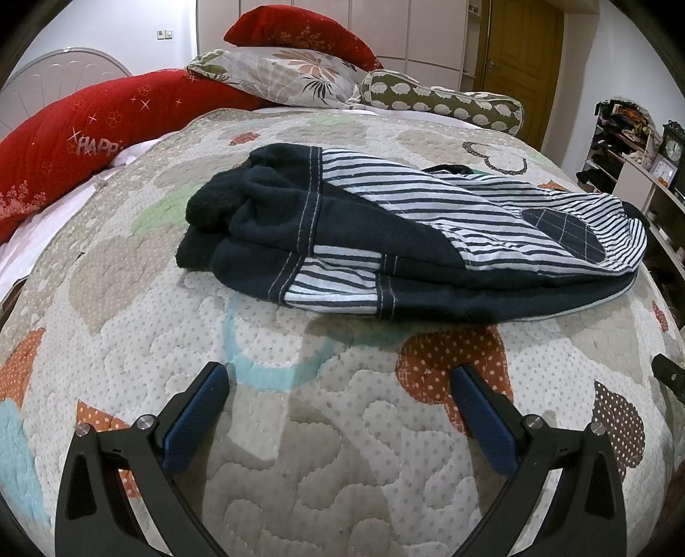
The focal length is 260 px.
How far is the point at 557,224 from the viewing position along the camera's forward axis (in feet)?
0.554

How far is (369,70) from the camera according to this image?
0.670 m

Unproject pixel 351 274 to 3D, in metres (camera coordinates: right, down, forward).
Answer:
(0.005, -0.006, 0.118)

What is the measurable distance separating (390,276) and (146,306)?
0.431 ft

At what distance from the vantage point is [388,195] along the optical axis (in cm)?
13.9

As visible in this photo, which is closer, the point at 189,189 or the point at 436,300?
the point at 436,300

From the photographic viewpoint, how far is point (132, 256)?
14.6 cm

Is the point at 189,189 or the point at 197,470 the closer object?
the point at 197,470

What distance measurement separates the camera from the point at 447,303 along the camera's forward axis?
10.8 centimetres

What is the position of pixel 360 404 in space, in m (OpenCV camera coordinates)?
(0.007, 0.043, 0.089)

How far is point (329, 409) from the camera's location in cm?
8.8

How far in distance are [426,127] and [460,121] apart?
163 mm

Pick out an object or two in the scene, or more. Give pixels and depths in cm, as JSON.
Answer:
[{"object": "quilted bedspread", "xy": [300, 429], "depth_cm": 8.2}, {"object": "bolster", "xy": [445, 103], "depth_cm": 45.1}, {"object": "pants", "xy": [385, 240], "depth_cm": 11.8}]

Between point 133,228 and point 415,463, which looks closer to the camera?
point 415,463

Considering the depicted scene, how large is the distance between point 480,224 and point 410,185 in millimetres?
47

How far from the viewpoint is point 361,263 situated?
0.118 meters

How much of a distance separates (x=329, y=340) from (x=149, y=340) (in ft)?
0.295

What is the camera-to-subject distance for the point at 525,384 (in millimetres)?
91
